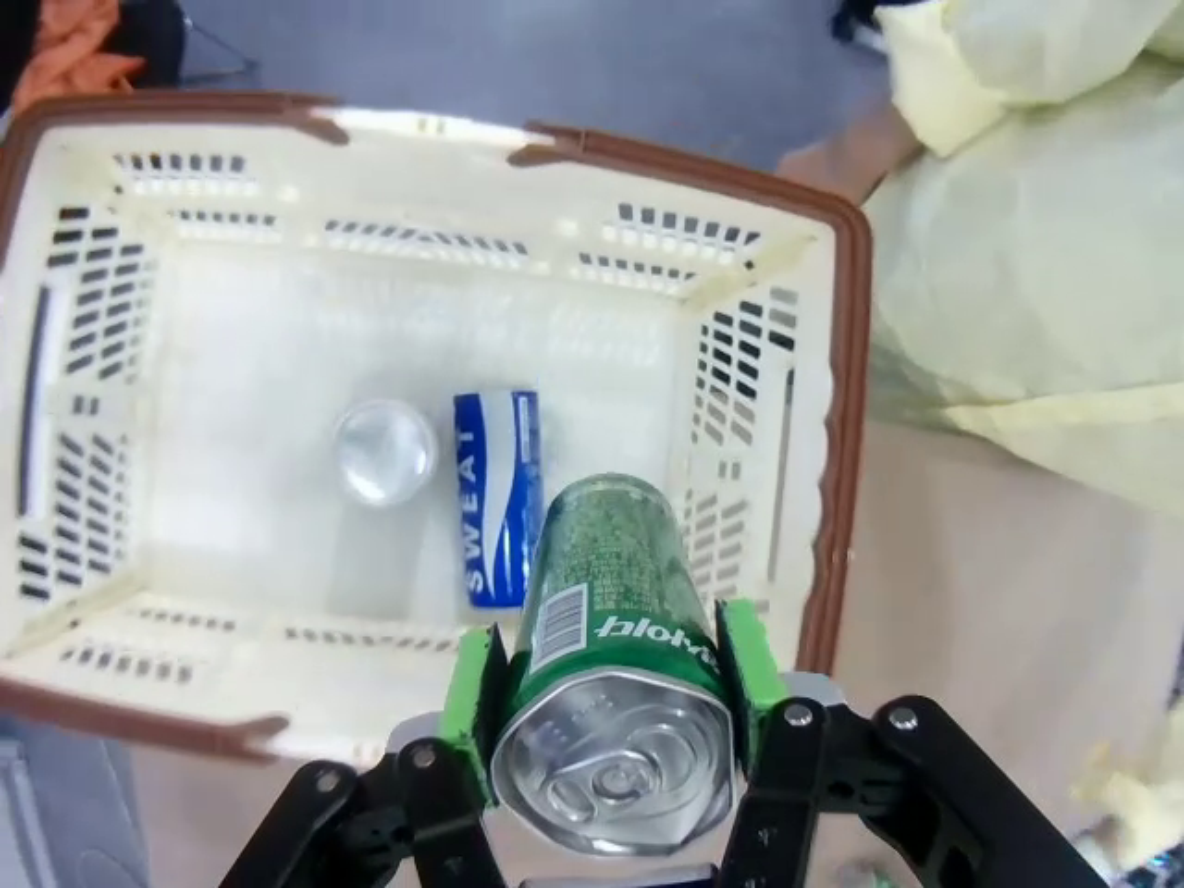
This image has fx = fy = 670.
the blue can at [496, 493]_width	4.8 cm
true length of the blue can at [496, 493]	12.8 cm
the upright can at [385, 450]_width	6.3 cm
